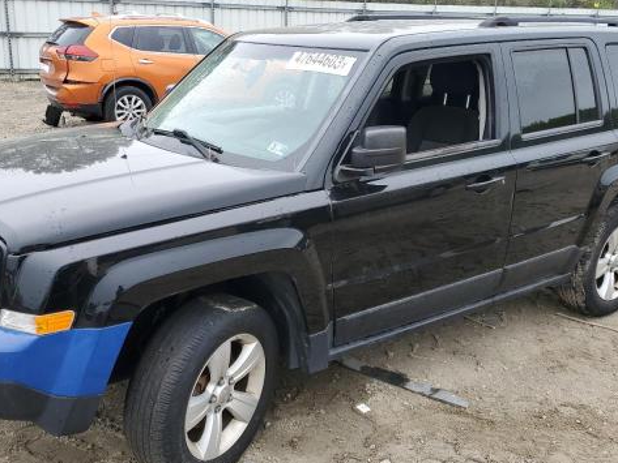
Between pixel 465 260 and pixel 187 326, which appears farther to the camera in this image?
pixel 465 260

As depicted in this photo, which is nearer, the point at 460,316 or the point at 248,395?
the point at 248,395

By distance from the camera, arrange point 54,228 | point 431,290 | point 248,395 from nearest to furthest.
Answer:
point 54,228 → point 248,395 → point 431,290

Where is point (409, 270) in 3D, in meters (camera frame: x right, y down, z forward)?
(0.49, 0.19, 3.51)

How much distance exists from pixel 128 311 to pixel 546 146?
101 inches

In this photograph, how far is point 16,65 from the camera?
1741 centimetres

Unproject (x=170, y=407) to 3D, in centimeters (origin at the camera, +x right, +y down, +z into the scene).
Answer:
(-53, 67, 269)

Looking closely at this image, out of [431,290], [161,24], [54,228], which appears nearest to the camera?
[54,228]

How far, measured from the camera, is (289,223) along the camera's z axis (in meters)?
2.95

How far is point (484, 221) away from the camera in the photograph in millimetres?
3755

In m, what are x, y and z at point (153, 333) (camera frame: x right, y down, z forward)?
(-0.62, 0.41, 2.81)

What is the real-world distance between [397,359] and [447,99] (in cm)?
154

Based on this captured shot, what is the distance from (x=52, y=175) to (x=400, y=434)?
79.4 inches

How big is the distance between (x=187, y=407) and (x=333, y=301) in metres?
0.83

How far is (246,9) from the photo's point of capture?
2052 cm

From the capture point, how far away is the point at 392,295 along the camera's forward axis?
137 inches

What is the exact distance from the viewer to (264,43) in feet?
12.7

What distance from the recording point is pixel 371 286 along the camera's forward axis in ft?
11.0

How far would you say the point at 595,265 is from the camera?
15.3ft

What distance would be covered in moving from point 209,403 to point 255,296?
19.6 inches

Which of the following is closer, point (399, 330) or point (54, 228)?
point (54, 228)

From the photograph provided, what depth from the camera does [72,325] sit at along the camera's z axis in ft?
7.98

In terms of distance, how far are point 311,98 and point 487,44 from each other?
3.46 ft
